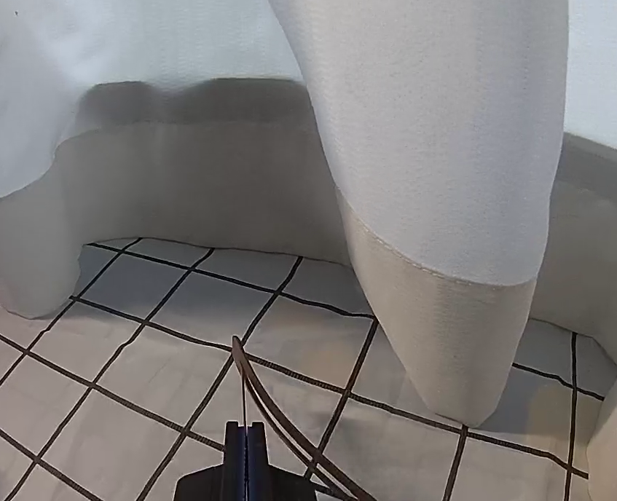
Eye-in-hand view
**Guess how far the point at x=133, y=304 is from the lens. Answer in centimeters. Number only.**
20.2

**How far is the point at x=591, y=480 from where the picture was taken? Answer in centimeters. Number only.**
12.7

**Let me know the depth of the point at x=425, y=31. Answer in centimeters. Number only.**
8.0

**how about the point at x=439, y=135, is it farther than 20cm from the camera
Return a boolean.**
false

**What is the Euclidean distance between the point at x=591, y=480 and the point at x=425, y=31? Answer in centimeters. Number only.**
15.7

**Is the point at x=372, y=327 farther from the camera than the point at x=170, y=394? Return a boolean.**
true

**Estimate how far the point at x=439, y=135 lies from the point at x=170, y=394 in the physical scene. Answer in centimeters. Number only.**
13.4

